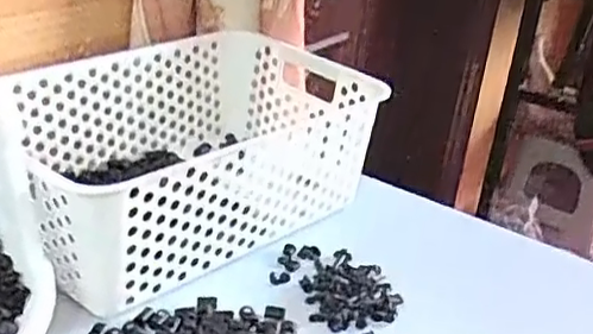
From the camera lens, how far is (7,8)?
60.0 cm

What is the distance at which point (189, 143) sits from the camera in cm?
72.5

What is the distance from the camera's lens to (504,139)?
1.661m

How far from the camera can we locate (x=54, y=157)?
62.6 centimetres

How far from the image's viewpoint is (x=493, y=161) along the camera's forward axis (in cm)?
165.3

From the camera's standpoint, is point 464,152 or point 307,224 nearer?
point 307,224

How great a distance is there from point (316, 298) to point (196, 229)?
0.101 m

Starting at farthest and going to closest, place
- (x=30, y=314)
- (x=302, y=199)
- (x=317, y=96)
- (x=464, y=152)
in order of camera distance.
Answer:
(x=464, y=152), (x=317, y=96), (x=302, y=199), (x=30, y=314)

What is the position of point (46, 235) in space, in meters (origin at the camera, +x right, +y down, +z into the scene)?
(-0.165, 0.046, 0.493)

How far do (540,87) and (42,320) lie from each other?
1356 mm

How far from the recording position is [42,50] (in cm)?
64.3

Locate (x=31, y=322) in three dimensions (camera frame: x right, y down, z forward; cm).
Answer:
(-16.2, 9.5, 45.4)

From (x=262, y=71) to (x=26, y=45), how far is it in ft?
0.703

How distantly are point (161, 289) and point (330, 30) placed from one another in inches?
37.01

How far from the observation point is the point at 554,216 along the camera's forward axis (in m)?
1.814

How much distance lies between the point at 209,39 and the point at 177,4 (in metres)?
0.045

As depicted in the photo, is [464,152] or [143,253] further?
[464,152]

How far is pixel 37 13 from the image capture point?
0.615 meters

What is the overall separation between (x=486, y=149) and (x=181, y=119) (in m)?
1.147

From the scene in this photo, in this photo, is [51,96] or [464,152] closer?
[51,96]

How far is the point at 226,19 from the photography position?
29.30 inches

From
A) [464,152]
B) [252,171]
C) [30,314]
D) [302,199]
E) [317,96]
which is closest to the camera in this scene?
[30,314]

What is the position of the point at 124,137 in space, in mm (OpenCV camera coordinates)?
(-155, -27, 672)
